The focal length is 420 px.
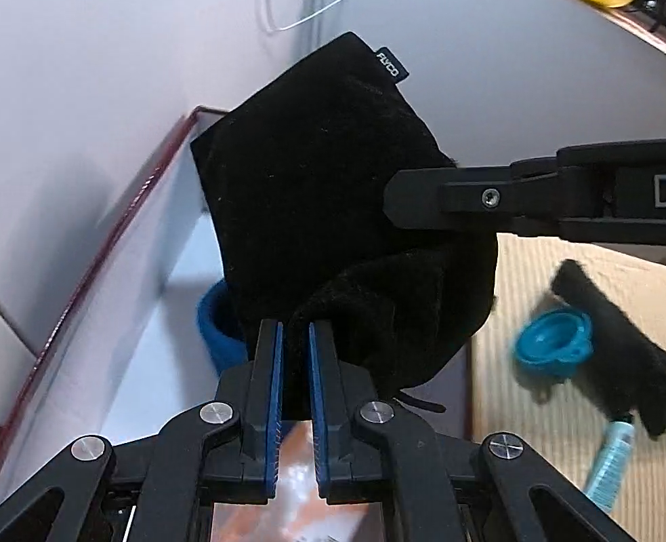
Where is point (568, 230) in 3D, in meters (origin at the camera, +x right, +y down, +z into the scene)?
(0.058, -0.008, 0.092)

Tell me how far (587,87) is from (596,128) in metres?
0.088

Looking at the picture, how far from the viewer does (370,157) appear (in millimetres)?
147

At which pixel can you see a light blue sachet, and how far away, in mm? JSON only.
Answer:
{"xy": [609, 458], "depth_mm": 240}

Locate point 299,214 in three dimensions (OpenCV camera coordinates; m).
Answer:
(-0.012, -0.021, 0.152)

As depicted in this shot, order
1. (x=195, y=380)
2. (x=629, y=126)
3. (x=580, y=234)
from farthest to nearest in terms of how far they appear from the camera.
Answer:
(x=629, y=126), (x=195, y=380), (x=580, y=234)

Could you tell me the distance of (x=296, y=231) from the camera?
15.2cm

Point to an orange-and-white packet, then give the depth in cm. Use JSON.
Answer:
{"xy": [290, 540], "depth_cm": 13.3}

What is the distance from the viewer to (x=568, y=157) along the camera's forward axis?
0.287ft

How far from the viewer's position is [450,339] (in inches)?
5.45

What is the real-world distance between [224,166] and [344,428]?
131 millimetres

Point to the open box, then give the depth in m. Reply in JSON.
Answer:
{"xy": [114, 262], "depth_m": 0.202}

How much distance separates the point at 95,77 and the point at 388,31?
0.560 metres

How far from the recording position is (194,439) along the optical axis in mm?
70

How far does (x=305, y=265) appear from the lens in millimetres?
150

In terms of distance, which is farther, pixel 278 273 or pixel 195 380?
pixel 195 380

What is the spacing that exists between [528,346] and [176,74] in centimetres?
31.7

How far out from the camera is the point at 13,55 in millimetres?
95

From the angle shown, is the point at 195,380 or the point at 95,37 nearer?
the point at 95,37

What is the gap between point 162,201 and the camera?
24.9 centimetres
